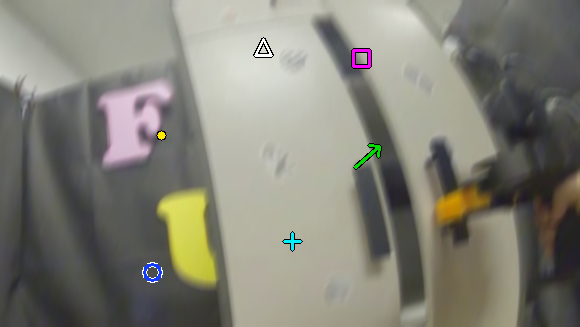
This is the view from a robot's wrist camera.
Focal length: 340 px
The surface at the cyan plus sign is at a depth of 0.501m.
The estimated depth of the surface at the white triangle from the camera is 0.605m.
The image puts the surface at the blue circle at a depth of 0.963m.
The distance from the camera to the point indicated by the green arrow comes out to 0.558m.
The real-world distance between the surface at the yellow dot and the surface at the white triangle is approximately 0.661m.
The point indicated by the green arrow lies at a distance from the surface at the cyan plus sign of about 0.228m.
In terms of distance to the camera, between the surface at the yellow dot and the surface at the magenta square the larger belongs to the surface at the yellow dot.
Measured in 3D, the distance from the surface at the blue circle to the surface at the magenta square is 0.922m.
